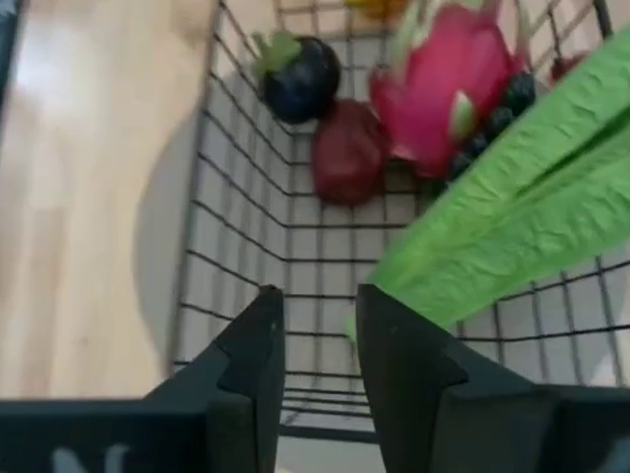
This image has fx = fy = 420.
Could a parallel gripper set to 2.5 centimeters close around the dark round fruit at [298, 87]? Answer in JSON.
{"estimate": false}
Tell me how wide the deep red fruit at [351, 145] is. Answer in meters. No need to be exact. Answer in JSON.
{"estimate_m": 0.05}
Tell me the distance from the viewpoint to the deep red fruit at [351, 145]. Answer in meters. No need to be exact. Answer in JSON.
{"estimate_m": 0.29}
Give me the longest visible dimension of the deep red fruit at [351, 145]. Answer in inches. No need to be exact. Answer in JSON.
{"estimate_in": 3}
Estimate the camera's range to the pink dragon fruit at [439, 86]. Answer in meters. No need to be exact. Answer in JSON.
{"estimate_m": 0.25}
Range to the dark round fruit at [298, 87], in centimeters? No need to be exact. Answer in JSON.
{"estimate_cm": 28}
